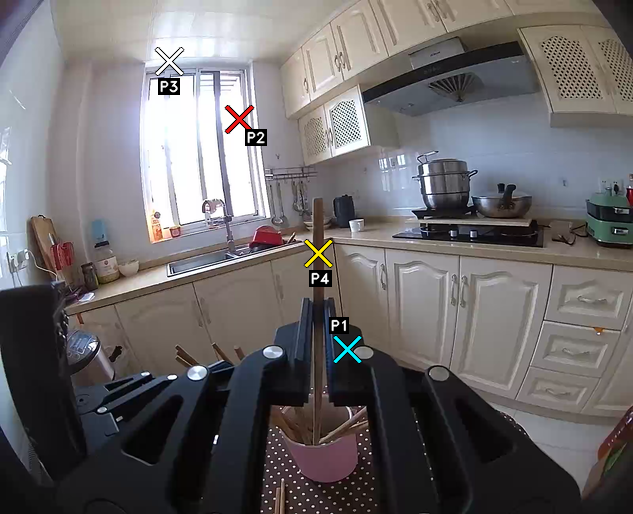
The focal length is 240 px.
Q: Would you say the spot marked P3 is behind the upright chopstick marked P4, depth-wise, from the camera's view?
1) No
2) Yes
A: 2
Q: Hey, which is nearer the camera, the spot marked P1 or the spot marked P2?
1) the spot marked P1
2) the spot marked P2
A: 1
